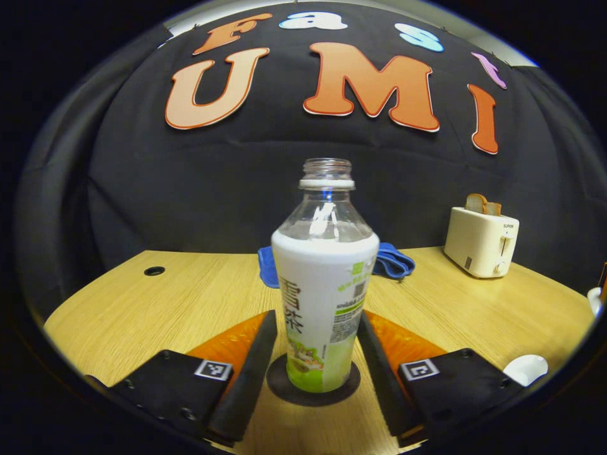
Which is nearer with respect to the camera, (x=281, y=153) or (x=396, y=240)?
(x=281, y=153)

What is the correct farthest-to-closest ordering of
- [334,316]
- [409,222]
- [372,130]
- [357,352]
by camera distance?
[409,222], [372,130], [357,352], [334,316]

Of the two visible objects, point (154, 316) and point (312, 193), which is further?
point (154, 316)

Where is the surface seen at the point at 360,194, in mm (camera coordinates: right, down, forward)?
(130, -88, 448)

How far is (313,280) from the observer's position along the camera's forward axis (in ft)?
0.266

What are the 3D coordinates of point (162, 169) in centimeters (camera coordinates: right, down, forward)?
(-35.7, -16.6, 40.2)

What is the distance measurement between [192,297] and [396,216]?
49.4 cm

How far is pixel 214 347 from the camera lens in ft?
0.286

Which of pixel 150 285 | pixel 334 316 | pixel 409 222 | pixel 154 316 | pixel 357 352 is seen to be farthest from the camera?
pixel 409 222

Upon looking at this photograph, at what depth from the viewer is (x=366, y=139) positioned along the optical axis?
0.398 metres

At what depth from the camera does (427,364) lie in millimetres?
56

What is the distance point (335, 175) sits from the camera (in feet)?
0.294

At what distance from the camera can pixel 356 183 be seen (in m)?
0.437

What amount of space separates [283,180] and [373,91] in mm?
326

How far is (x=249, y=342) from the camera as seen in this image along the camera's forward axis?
0.098 metres

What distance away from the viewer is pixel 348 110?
0.369 meters

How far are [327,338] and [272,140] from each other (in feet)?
1.373

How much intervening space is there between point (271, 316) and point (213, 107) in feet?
1.621

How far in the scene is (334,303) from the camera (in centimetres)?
8.4

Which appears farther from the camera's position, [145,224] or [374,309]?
[145,224]

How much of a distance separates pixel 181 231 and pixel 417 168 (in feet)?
2.066

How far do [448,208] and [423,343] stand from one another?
55.0cm

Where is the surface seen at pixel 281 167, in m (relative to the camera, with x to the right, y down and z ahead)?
(-0.048, -0.146, 0.418)
